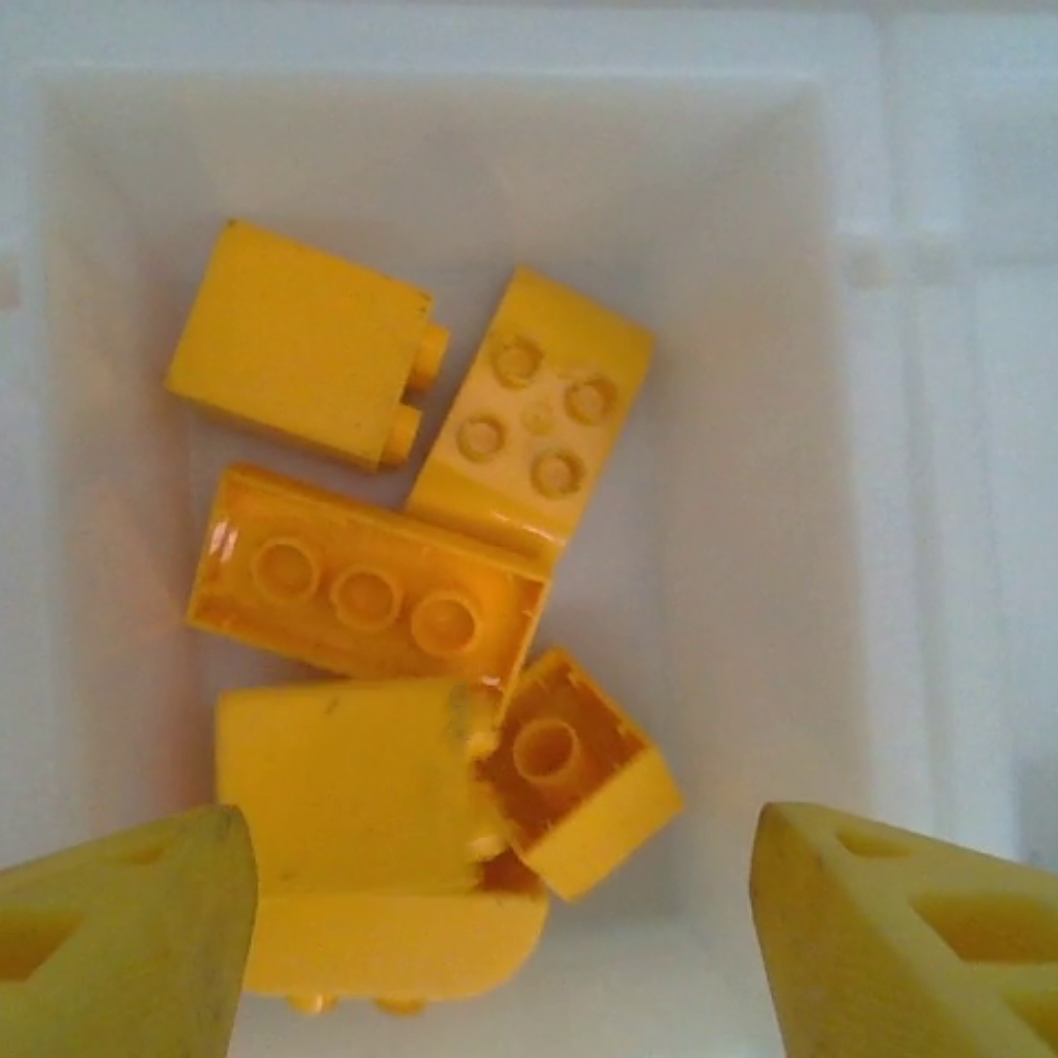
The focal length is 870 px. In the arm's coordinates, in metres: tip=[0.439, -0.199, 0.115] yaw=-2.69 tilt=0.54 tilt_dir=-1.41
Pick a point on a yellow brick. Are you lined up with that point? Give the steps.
Yellow brick: at (358, 589)
Spot straight below the gripper: (452, 761)
Offset right in the image ≈ -0.015 m
Offset up in the image ≈ 0.028 m
Image right, in the arm's axes = (cos(yaw), sin(yaw)) = (cos(-2.69), sin(-2.69)) = (-0.900, -0.436)
Image up, in the arm's axes = (-sin(yaw), cos(yaw)) = (0.436, -0.900)
Move = offset right × image right + offset up × image up = -0.015 × (-0.900, -0.436) + 0.028 × (0.436, -0.900) = (0.026, -0.019) m
New position = tip + move = (0.439, -0.199) + (0.026, -0.019) = (0.465, -0.218) m
Distance to move = √(0.026² + (-0.019)²) = 0.032 m
Lined up (within 0.02 m)? 0.032 ≥ 0.02, so no
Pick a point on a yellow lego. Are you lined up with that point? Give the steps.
Yellow lego: at (303, 342)
Spot straight below the gripper: (452, 761)
Offset right in the image ≈ -0.025 m
Offset up in the image ≈ 0.070 m
Image right, in the arm's axes = (cos(yaw), sin(yaw)) = (cos(-2.69), sin(-2.69)) = (-0.900, -0.436)
Image up, in the arm's axes = (-sin(yaw), cos(yaw)) = (0.436, -0.900)
Move = offset right × image right + offset up × image up = -0.025 × (-0.900, -0.436) + 0.070 × (0.436, -0.900) = (0.053, -0.052) m
New position = tip + move = (0.439, -0.199) + (0.053, -0.052) = (0.492, -0.251) m
Distance to move = √(0.053² + (-0.052)²) = 0.074 m
Lined up (within 0.02 m)? 0.074 ≥ 0.02, so no
